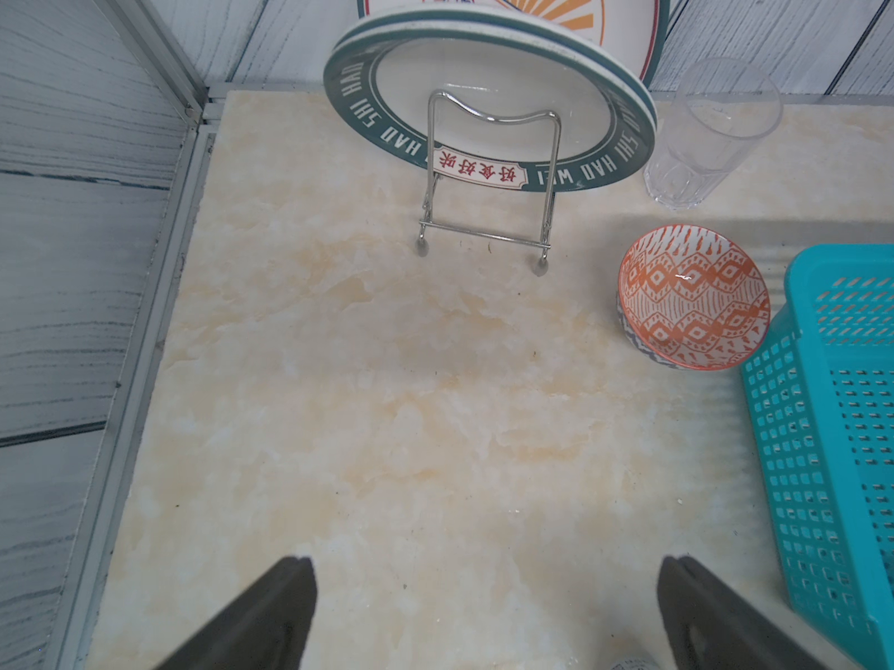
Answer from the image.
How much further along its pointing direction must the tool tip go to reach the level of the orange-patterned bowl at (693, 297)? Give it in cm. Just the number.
25.2
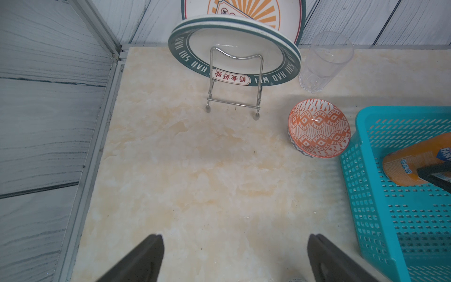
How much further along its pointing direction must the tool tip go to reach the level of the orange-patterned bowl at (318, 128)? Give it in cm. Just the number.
25.7
